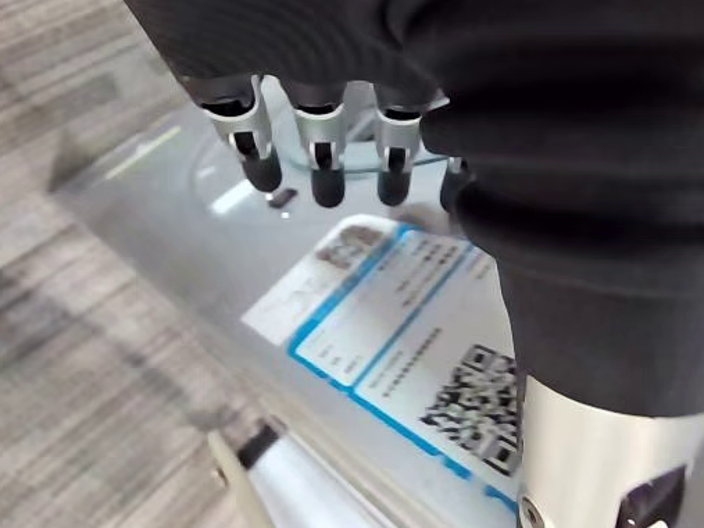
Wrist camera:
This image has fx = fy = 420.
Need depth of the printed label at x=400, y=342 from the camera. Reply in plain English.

The depth at the printed label at x=400, y=342 is 0.159 m.

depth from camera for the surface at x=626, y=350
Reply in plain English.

In camera coordinates, the surface at x=626, y=350 has a depth of 0.063 m.

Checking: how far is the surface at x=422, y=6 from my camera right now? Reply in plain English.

The surface at x=422, y=6 lies at roughly 0.065 m from the camera.

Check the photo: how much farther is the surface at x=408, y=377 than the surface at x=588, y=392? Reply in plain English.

In this image, the surface at x=408, y=377 is behind the surface at x=588, y=392 by roughly 0.078 m.

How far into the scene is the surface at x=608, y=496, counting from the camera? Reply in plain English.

Seen from the camera, the surface at x=608, y=496 lies at a depth of 0.073 m.

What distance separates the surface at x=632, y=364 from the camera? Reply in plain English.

The distance from the camera to the surface at x=632, y=364 is 0.063 m.

